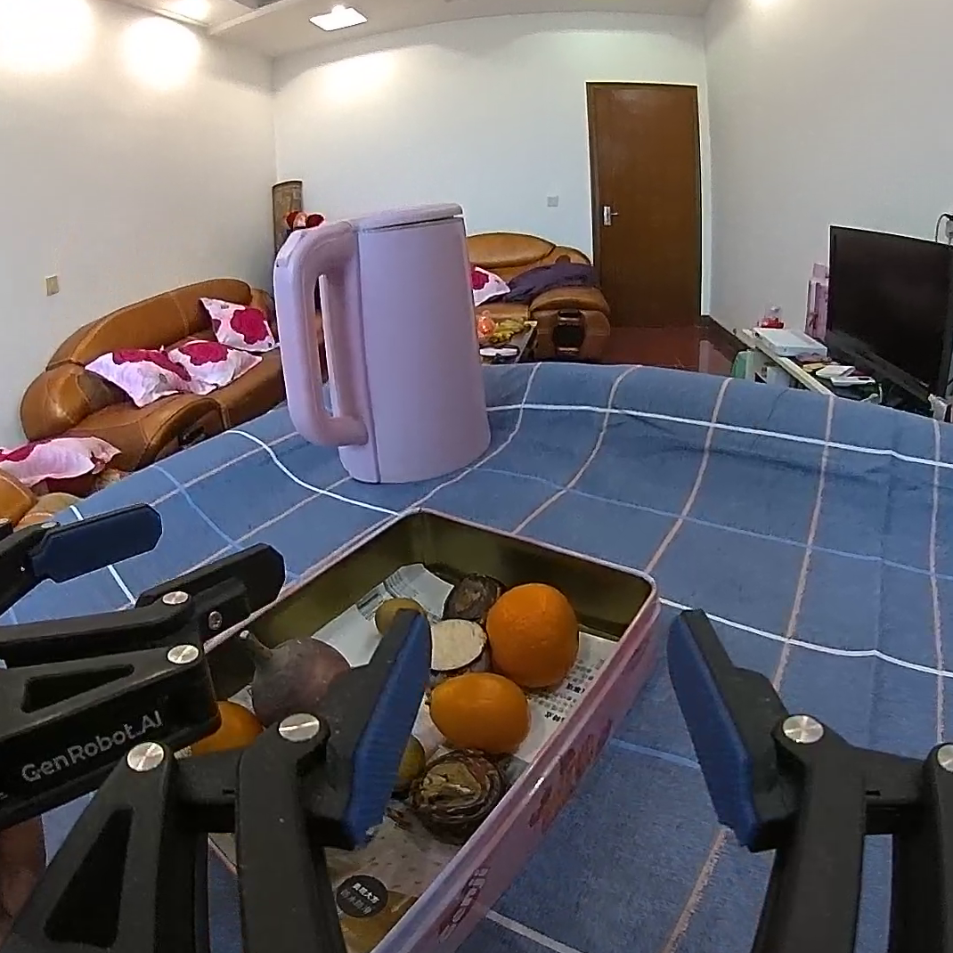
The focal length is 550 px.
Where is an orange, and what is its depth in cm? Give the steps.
Position in the image: (532, 627)
Edges: (532, 583), (532, 688)
Size in pixels = 688 − 583 = 105 px
Real size ≈ 4.5 cm
Distance from the camera = focal length × real size ÷ size in pixels = 550 × 4.5 ÷ 105 = 23.6 cm
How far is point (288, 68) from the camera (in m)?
3.213
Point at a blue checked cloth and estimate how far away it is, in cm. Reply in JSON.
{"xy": [928, 582], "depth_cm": 27.3}
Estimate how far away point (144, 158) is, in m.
2.139
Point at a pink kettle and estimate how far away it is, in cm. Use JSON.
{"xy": [398, 309], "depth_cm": 37.5}
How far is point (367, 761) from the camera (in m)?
0.072
